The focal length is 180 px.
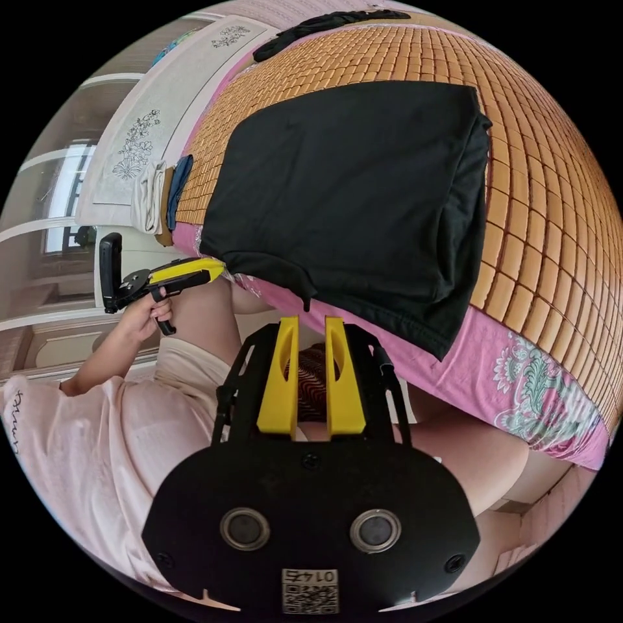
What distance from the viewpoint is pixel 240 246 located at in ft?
1.05

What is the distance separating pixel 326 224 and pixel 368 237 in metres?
0.06

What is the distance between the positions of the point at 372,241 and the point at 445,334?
0.13m

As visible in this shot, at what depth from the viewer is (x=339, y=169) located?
0.20 meters

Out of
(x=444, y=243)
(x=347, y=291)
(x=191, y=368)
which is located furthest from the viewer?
(x=191, y=368)

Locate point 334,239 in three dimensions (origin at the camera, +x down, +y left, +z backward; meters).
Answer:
(-0.097, -0.030, -0.216)

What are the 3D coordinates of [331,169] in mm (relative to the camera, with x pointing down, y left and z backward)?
(-203, -29, -202)

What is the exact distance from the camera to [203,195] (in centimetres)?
43.7

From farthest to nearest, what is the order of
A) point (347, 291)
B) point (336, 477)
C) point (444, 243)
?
point (347, 291) > point (444, 243) > point (336, 477)

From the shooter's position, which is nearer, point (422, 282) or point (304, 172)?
point (422, 282)

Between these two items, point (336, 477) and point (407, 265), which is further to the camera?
point (407, 265)

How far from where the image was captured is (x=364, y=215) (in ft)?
0.62

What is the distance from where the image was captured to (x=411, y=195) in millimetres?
155

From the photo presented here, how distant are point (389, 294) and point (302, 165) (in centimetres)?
23.6

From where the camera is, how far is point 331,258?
0.22 metres

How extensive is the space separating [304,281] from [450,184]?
216mm

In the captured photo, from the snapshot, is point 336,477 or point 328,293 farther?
point 328,293

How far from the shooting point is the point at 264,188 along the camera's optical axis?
0.27 meters

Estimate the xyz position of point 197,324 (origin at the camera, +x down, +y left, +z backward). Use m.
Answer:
(0.019, 0.287, -0.409)

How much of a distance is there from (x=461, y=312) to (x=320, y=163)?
0.27m

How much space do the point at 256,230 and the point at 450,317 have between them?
314mm

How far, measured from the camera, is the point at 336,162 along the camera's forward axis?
19.6 centimetres

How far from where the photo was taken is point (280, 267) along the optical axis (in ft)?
0.90
